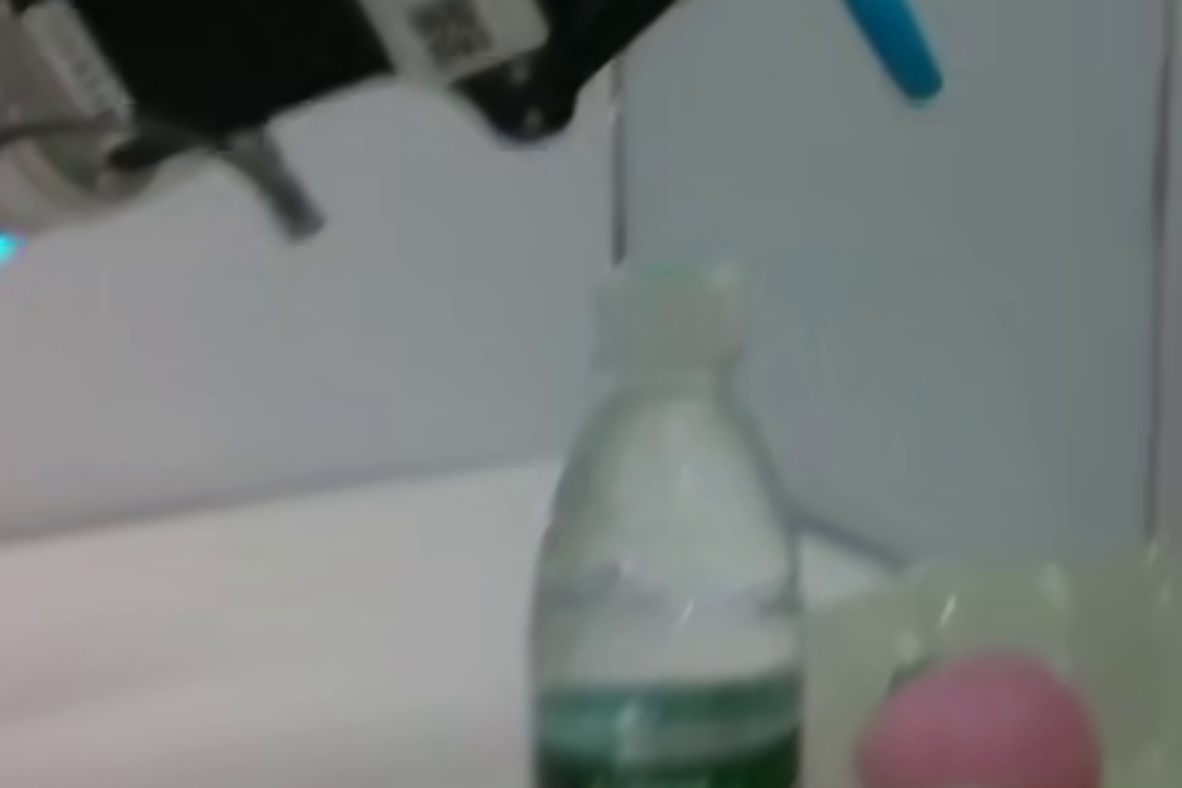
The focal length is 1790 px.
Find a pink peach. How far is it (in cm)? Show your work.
Pixel: (990, 748)
Edges: (880, 710), (1100, 771)
Apparent span = sqrt((1100 - 880)^2 + (771 - 710)^2) = 228 px
Real span ≈ 5.9 cm
Distance from the camera = focal length * real span / apparent span = 1790 * 5.9 / 228 = 46.3 cm
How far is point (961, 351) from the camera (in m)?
0.707
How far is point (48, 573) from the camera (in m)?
0.745
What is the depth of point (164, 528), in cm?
80.8
